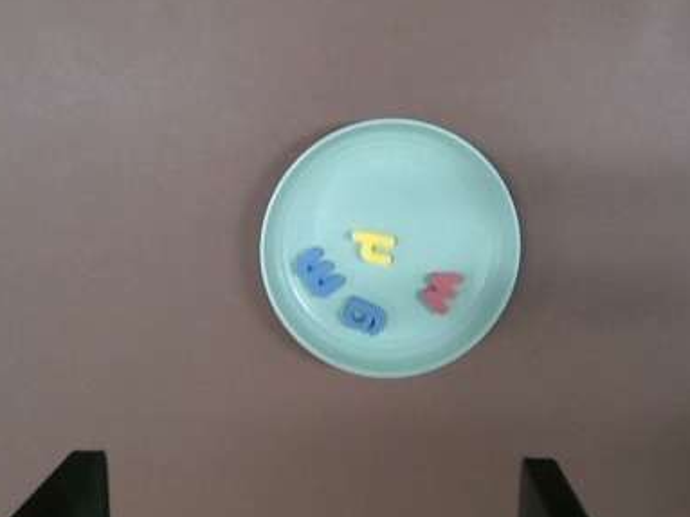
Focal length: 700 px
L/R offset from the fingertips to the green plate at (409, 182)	Right: 4.8 centimeters.
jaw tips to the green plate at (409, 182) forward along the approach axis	39.0 centimeters.
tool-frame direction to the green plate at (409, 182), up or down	Up.
